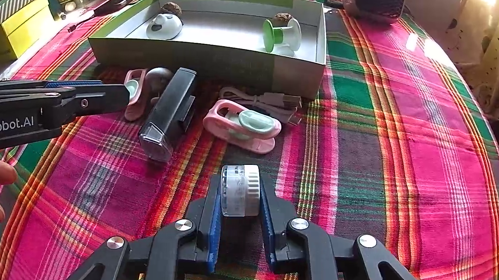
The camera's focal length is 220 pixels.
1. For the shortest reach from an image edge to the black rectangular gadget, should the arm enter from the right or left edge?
Left
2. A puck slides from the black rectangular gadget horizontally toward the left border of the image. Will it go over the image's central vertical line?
No
